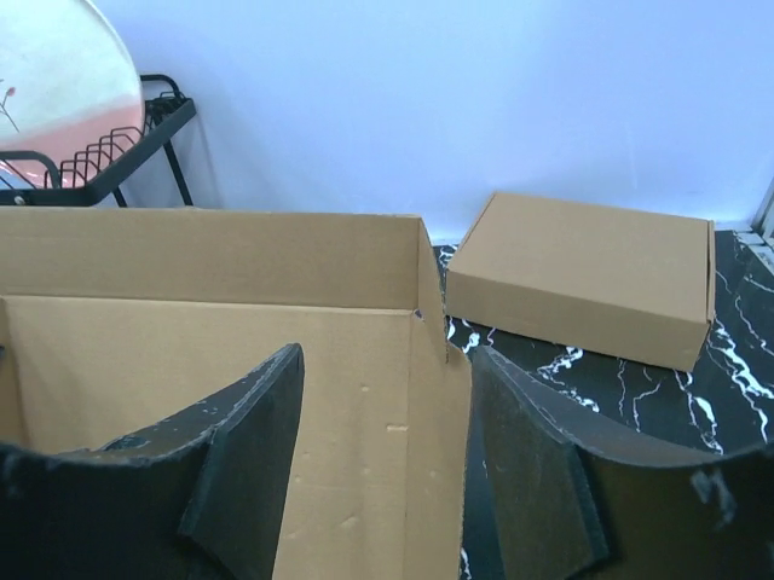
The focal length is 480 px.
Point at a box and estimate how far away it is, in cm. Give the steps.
Location: (608, 280)
Opposite edges: (458, 248), (713, 299)
Size in pixels = √((713 − 458)² + (299 − 248)²) = 260 px
True size ≈ 25.8 cm
Distance from the camera = focal length × true size / size in pixels = 480 × 25.8 / 260 = 47.6 cm
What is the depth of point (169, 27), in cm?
52.9
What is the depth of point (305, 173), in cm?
64.2
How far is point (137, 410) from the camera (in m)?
0.283
